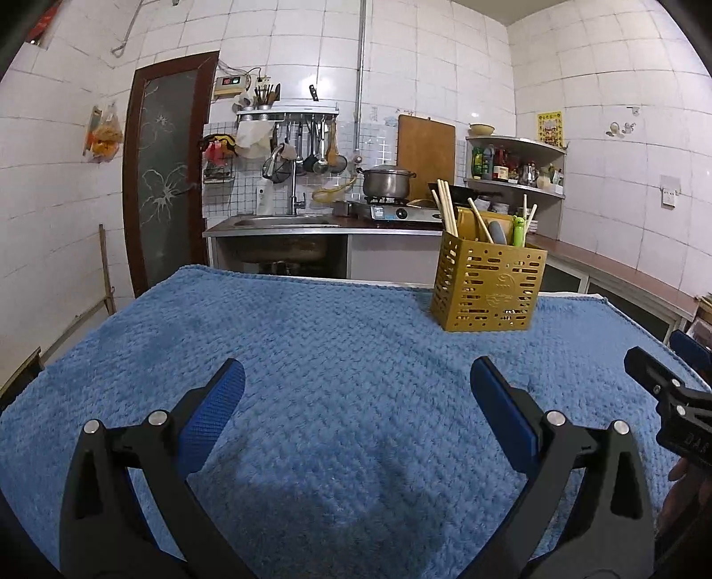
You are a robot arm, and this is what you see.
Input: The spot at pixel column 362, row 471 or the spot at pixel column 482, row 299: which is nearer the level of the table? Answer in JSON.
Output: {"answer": "spot at pixel column 362, row 471"}
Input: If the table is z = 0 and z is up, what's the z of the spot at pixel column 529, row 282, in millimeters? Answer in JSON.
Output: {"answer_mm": 76}
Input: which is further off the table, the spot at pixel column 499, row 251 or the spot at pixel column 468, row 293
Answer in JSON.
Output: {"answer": "spot at pixel column 499, row 251"}
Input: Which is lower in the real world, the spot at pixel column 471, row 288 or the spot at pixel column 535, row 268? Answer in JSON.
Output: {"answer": "spot at pixel column 471, row 288"}
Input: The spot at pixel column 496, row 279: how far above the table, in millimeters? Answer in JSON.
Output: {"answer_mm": 78}
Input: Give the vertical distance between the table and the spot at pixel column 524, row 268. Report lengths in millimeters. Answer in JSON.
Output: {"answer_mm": 97}
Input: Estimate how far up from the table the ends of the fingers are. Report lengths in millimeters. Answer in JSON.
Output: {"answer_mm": 104}
